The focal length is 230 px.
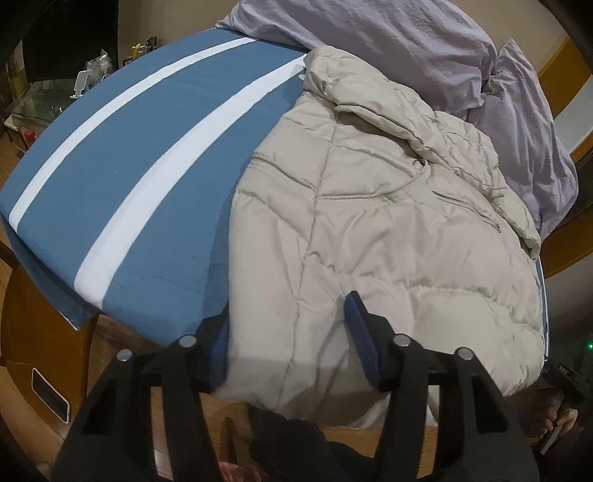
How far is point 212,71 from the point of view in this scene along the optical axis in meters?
0.222

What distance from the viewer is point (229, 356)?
0.273 ft

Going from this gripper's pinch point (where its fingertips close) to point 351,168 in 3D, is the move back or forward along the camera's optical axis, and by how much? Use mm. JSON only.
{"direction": "forward", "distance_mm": 35}

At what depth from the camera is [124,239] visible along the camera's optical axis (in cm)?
11.9

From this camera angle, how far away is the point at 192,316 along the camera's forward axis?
4.61 inches

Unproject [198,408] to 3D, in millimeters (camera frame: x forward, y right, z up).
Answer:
(47, -28, -47)

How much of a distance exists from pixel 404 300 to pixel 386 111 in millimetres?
177

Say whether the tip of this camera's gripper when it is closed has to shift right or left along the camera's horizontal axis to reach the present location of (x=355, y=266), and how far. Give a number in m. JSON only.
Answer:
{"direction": "right", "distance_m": 0.036}

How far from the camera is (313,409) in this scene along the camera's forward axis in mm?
85

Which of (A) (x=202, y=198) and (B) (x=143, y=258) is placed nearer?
(B) (x=143, y=258)

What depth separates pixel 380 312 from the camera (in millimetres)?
119

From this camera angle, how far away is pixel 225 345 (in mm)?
85

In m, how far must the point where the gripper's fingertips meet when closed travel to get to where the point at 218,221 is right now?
0.072

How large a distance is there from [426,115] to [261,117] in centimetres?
23.6

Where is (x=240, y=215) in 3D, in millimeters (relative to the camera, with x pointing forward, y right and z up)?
(121, -30, 15)

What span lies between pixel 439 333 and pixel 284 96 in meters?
0.284

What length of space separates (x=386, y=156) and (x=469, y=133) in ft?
0.754

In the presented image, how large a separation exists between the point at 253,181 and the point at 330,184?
5.3 cm

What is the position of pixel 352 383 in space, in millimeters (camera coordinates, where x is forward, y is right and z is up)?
(89, 27, -66)

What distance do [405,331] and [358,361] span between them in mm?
43

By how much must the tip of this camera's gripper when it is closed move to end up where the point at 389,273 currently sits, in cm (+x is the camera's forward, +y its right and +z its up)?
(0.6, 6.1, 1.5)

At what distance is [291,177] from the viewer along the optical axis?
0.488 feet

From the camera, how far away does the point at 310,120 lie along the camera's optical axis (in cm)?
19.2

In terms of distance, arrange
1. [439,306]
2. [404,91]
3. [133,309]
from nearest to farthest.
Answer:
[133,309] → [439,306] → [404,91]

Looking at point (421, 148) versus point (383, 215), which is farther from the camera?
point (421, 148)

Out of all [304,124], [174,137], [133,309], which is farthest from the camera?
[304,124]

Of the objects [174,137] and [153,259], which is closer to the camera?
[153,259]
